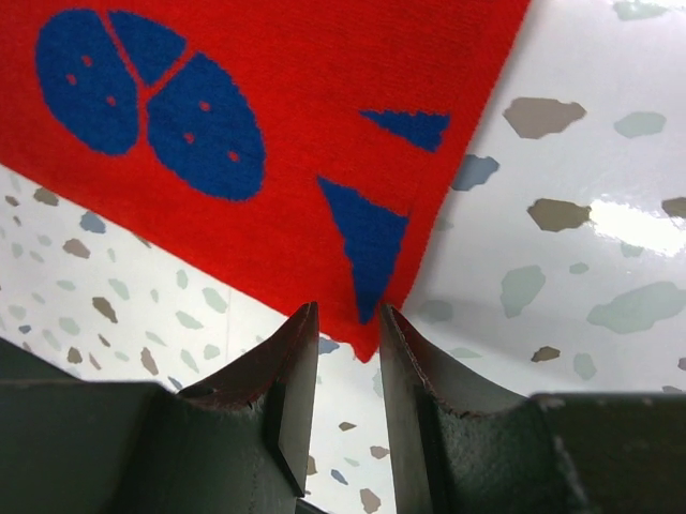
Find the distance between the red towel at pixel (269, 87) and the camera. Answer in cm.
~14.3 cm

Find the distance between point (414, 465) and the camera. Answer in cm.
~6.8 cm

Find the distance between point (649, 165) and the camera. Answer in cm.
~11.6 cm

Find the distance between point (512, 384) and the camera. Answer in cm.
~16.4 cm

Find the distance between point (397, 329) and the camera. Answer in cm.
~11.4 cm

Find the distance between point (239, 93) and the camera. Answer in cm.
~14.9 cm

